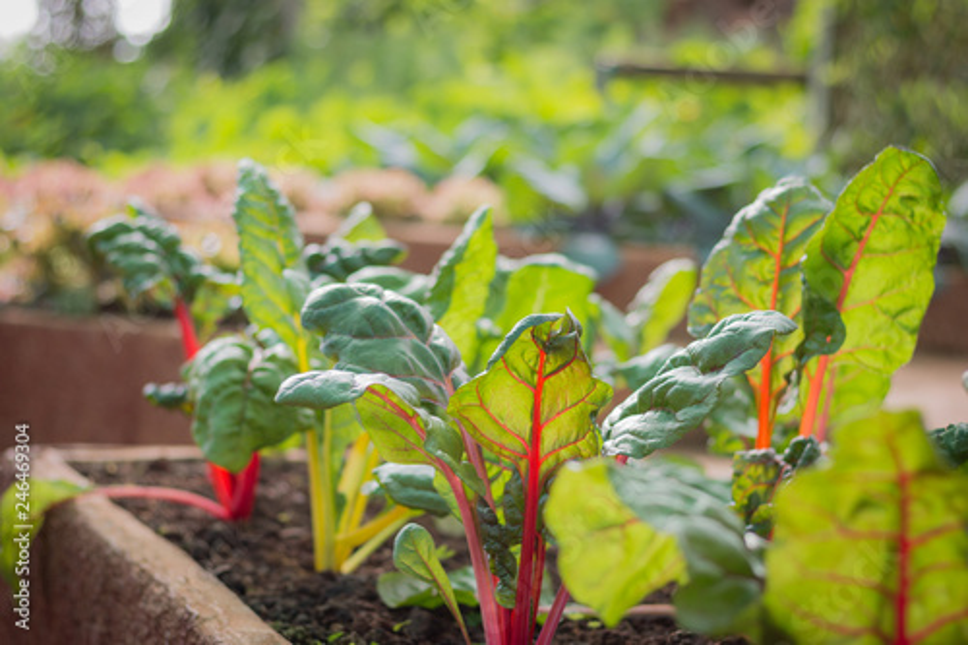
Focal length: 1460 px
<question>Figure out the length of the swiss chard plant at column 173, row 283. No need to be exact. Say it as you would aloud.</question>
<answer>two hundred forty-four millimetres</answer>
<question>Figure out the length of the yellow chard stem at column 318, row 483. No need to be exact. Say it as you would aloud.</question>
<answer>one hundred sixty-four millimetres</answer>
